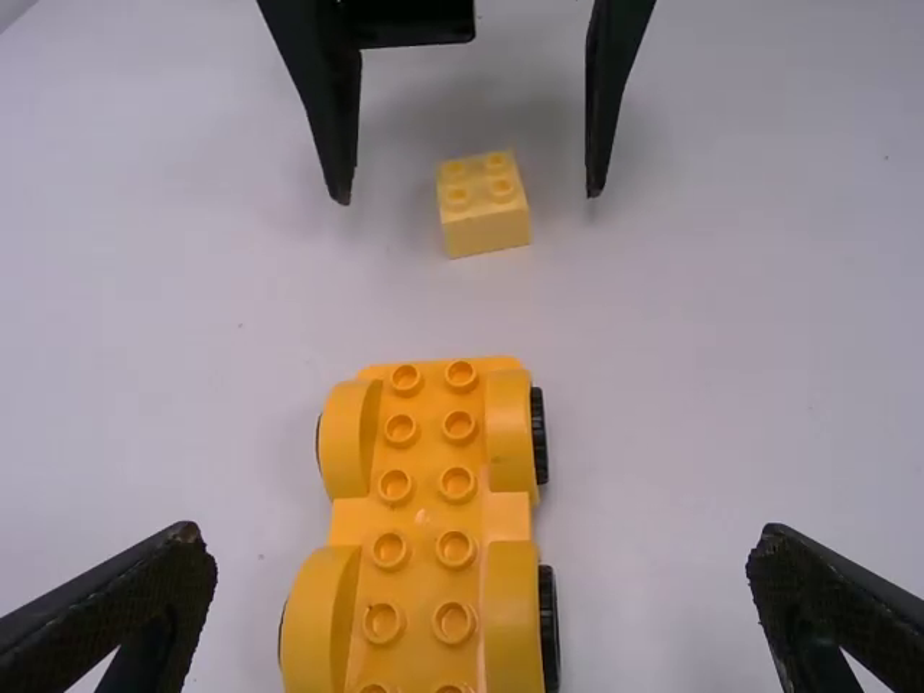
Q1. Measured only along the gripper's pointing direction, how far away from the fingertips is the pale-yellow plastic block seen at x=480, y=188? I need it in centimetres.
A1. 14.3 centimetres.

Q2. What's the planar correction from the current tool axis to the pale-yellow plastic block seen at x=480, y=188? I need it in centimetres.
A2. 0.2 centimetres right / 3.5 centimetres up.

